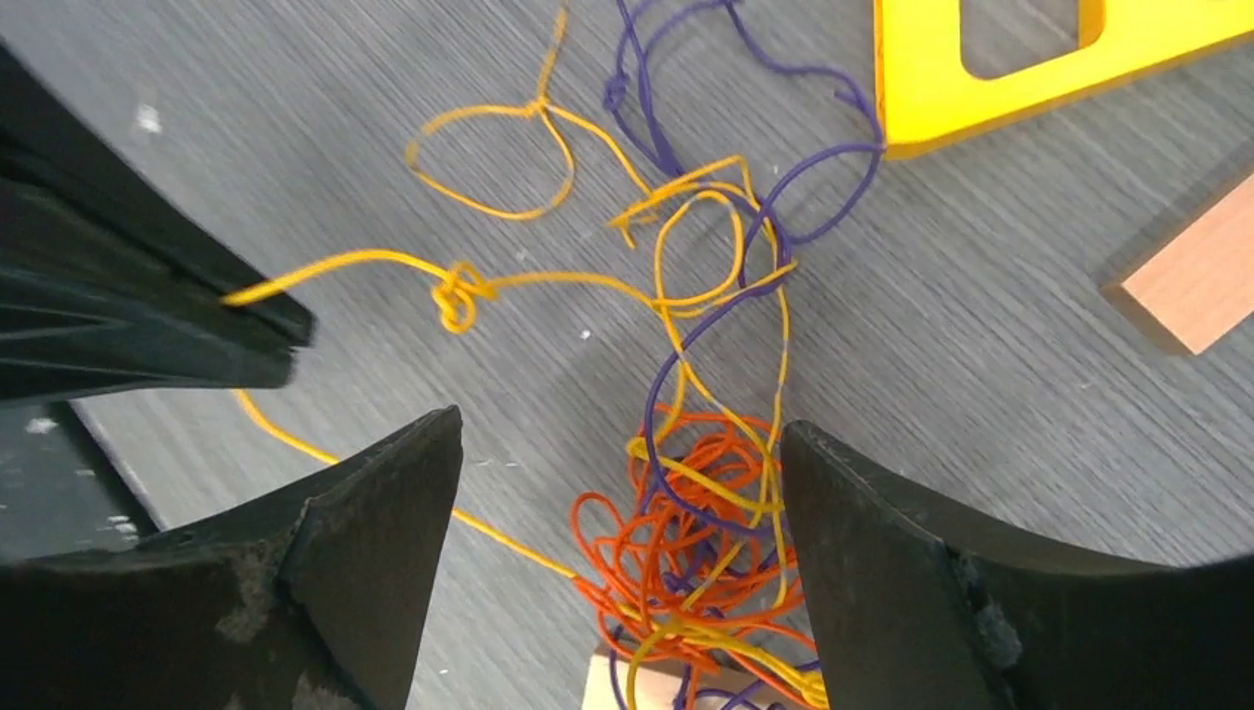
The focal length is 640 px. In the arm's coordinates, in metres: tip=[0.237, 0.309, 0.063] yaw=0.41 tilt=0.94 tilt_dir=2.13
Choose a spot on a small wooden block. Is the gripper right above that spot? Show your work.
Small wooden block: at (1186, 295)
Where the gripper would land: (654, 417)
Gap right in the image ≈ 0.139 m
Gap up in the image ≈ 0.033 m
Image right, in the arm's axes = (cos(yaw), sin(yaw)) = (cos(0.41), sin(0.41)) = (0.917, 0.399)
Image up, in the arm's axes = (-sin(yaw), cos(yaw)) = (-0.399, 0.917)
Move = gap right * image right + gap up * image up = 0.139 * (0.917, 0.399) + 0.033 * (-0.399, 0.917) = (0.114, 0.086) m
New position = tip + move = (0.237, 0.309) + (0.114, 0.086) = (0.351, 0.395) m
Distance to move = sqrt(0.114^2 + 0.086^2) = 0.143 m
Lined up (within 0.02 m)? 0.143 >= 0.02, so no
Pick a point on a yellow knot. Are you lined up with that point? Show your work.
Yellow knot: at (463, 287)
Where the gripper would land: (654, 417)
Gap right in the image ≈ -0.065 m
Gap up in the image ≈ 0.043 m
Image right, in the arm's axes = (cos(yaw), sin(yaw)) = (cos(0.41), sin(0.41)) = (0.917, 0.399)
Image up, in the arm's axes = (-sin(yaw), cos(yaw)) = (-0.399, 0.917)
Move = gap right * image right + gap up * image up = -0.065 * (0.917, 0.399) + 0.043 * (-0.399, 0.917) = (-0.077, 0.013) m
New position = tip + move = (0.237, 0.309) + (-0.077, 0.013) = (0.160, 0.322) m
Distance to move = sqrt((-0.077)^2 + 0.013^2) = 0.078 m
Lined up (within 0.02 m)? 0.078 >= 0.02, so no
